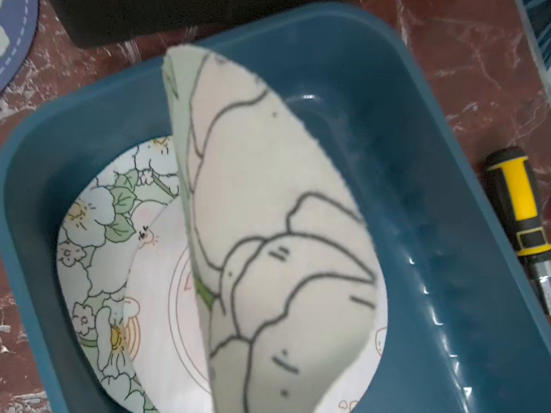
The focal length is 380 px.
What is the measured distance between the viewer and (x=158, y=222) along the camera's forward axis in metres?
0.25

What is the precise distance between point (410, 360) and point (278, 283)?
24.1 centimetres

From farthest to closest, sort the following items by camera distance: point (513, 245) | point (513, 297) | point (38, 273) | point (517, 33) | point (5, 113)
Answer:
point (517, 33), point (513, 245), point (5, 113), point (513, 297), point (38, 273)

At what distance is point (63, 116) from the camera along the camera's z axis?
0.20 meters

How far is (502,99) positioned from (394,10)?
11.2 cm

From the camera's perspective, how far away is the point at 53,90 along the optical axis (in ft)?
0.87

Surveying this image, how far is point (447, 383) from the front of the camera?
273mm

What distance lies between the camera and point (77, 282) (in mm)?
212

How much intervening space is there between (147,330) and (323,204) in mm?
201

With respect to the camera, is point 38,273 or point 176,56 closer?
point 176,56

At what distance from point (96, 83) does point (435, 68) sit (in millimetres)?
265

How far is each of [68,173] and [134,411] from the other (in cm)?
14.4

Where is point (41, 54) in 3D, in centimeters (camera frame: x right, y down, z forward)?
(-17.4, -10.4, 26.8)

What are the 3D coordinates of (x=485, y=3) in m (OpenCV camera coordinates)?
(0.178, -0.161, 0.354)

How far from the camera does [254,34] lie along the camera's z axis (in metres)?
0.22

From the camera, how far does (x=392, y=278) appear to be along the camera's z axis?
280 mm

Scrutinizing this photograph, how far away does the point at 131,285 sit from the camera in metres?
0.24

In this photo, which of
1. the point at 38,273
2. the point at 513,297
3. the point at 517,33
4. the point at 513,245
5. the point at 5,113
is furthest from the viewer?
the point at 517,33

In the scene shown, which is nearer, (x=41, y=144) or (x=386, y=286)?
(x=41, y=144)

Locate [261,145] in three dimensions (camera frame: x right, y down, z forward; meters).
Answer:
(-0.003, -0.010, 0.071)

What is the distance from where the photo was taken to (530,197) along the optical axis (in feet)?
0.95

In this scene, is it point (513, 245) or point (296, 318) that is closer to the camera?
point (296, 318)

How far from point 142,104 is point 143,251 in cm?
8.8
